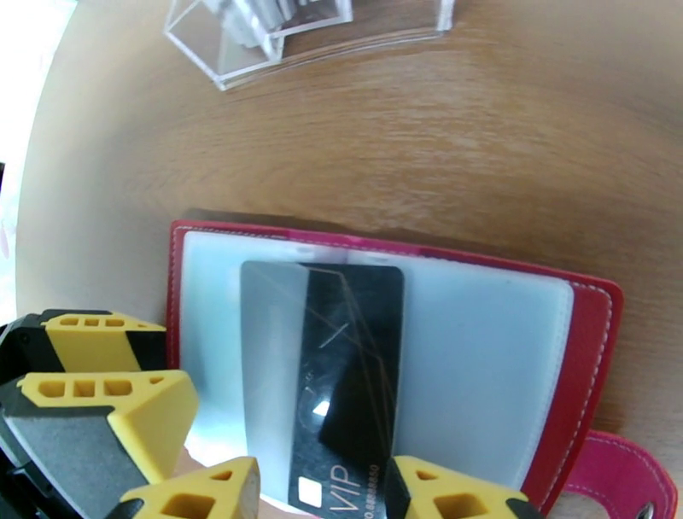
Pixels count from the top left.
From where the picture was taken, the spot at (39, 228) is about 266mm away.
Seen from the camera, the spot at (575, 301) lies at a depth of 77mm.
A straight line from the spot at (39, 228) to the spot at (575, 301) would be 418mm long.
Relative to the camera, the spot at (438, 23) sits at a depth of 89mm.
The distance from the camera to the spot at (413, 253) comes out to 97mm.
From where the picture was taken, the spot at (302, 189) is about 116mm away.
